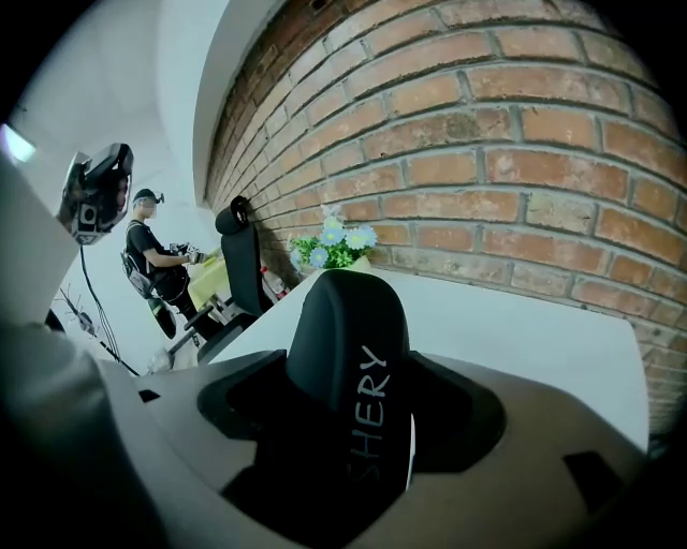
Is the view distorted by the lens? Yes, the wide-angle lens bends straight lines and leaves the corners dark.
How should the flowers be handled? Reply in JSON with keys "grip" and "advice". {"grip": "gentle", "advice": "Hold by the base and avoid crushing the petals."}
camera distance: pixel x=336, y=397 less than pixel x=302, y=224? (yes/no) yes
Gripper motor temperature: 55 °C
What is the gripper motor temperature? The gripper motor temperature is 55 °C.
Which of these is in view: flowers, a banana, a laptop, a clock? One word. Flowers
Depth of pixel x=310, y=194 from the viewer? 0.425 m
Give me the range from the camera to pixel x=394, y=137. 0.215 m
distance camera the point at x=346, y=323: 0.093 m
